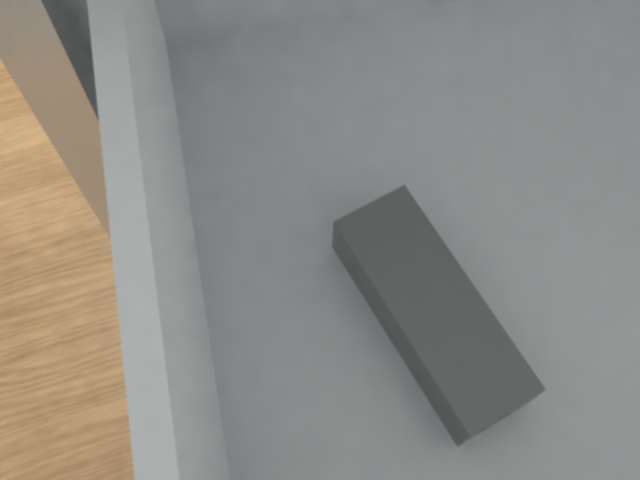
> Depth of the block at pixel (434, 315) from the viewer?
24.8 centimeters
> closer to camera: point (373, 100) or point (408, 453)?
point (408, 453)
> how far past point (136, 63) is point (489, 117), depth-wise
11.0 centimeters
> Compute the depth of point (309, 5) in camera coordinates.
31.0 centimeters
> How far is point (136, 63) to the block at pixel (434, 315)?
12.0 centimeters
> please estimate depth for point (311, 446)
25.3 centimeters
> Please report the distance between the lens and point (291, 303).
27.2 centimeters
